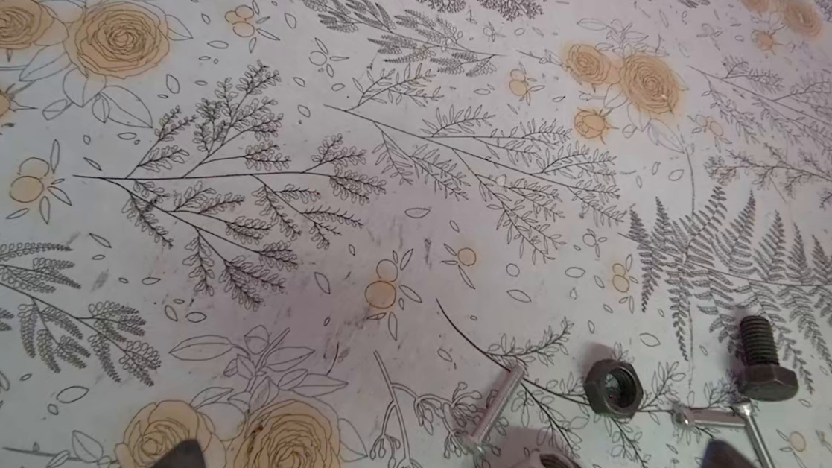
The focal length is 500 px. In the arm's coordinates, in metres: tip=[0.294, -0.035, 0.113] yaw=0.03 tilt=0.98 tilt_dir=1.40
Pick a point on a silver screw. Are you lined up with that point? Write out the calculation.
Silver screw: at (473, 443)
Going straight down, the gripper lands at: (379, 457)
Offset right in the picture ≈ 0.034 m
Offset up in the picture ≈ 0.005 m
Picture right, in the arm's axes = (cos(yaw), sin(yaw)) = (cos(0.03), sin(0.03)) = (1.000, 0.030)
Picture up, in the arm's axes = (-sin(yaw), cos(yaw)) = (-0.030, 1.000)
Move = offset right × picture right + offset up × picture up = 0.034 × (1.000, 0.030) + 0.005 × (-0.030, 1.000) = (0.034, 0.006) m
Goal = tip + move = (0.294, -0.035) + (0.034, 0.006) = (0.328, -0.029) m
Length of the move = √(0.034² + 0.006²) = 0.035 m
Lined up (within 0.02 m)? 0.035 ≥ 0.02, so no
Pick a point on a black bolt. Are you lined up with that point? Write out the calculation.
Black bolt: at (766, 381)
Going straight down, the gripper lands at: (379, 457)
Offset right in the picture ≈ 0.167 m
Offset up in the picture ≈ 0.027 m
Picture right, in the arm's axes = (cos(yaw), sin(yaw)) = (cos(0.03), sin(0.03)) = (1.000, 0.030)
Picture up, in the arm's axes = (-sin(yaw), cos(yaw)) = (-0.030, 1.000)
Move = offset right × picture right + offset up × picture up = 0.167 × (1.000, 0.030) + 0.027 × (-0.030, 1.000) = (0.166, 0.032) m
Goal = tip + move = (0.294, -0.035) + (0.166, 0.032) = (0.460, -0.003) m
Length of the move = √(0.166² + 0.032²) = 0.169 m
Lined up (within 0.02 m)? 0.169 ≥ 0.02, so no
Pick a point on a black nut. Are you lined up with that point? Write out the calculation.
Black nut: at (612, 384)
Going straight down, the gripper lands at: (379, 457)
Offset right in the picture ≈ 0.099 m
Offset up in the picture ≈ 0.026 m
Picture right, in the arm's axes = (cos(yaw), sin(yaw)) = (cos(0.03), sin(0.03)) = (1.000, 0.030)
Picture up, in the arm's axes = (-sin(yaw), cos(yaw)) = (-0.030, 1.000)
Move = offset right × picture right + offset up × picture up = 0.099 × (1.000, 0.030) + 0.026 × (-0.030, 1.000) = (0.098, 0.029) m
Goal = tip + move = (0.294, -0.035) + (0.098, 0.029) = (0.392, -0.006) m
Length of the move = √(0.098² + 0.029²) = 0.102 m
Lined up (within 0.02 m)? 0.102 ≥ 0.02, so no
